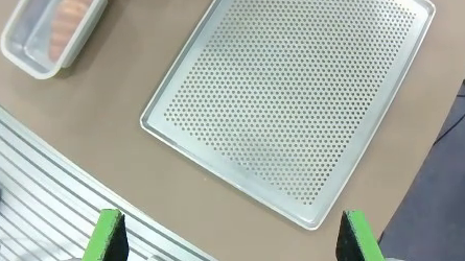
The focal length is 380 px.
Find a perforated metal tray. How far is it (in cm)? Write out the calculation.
Position in the image: (276, 94)
Edge pixels: (205, 15), (380, 122)
Size in pixels = √((380 − 205)² + (122 − 15)²) = 205 px
Real size ≈ 30.9 cm
Depth = focal length × real size ÷ size in pixels = 380 × 30.9 ÷ 205 = 57.3 cm
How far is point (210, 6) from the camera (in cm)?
56.6
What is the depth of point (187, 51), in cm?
56.4
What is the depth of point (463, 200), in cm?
136.9
